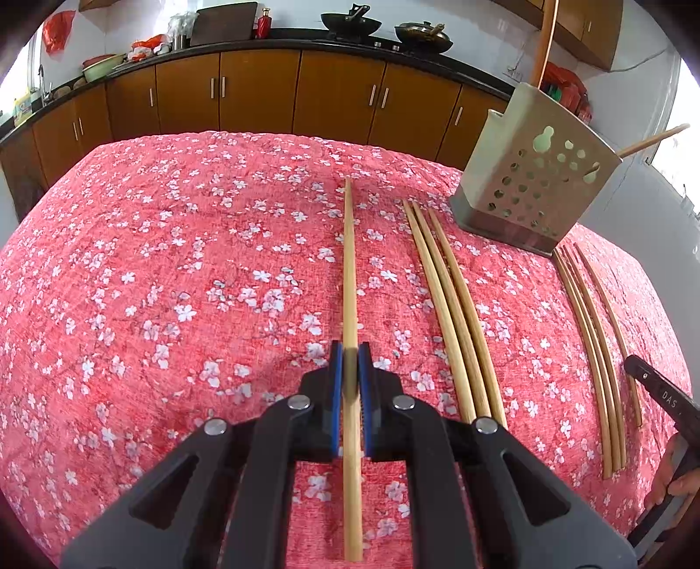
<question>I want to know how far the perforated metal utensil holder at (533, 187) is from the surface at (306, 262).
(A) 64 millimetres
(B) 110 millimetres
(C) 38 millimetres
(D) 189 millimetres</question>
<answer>D</answer>
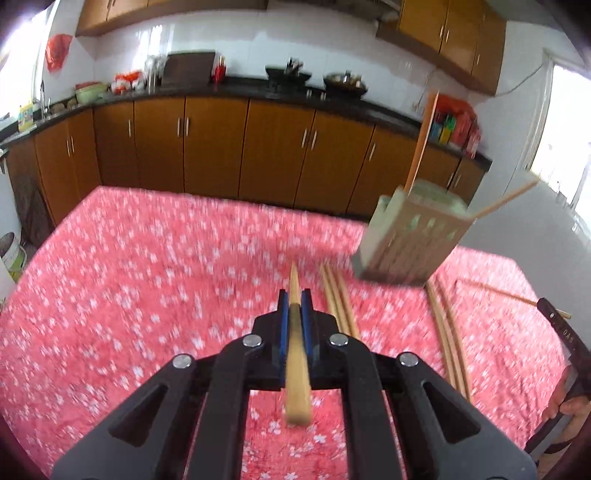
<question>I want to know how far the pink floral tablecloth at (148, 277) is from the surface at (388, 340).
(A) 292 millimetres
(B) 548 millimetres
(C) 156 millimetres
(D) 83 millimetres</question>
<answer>A</answer>
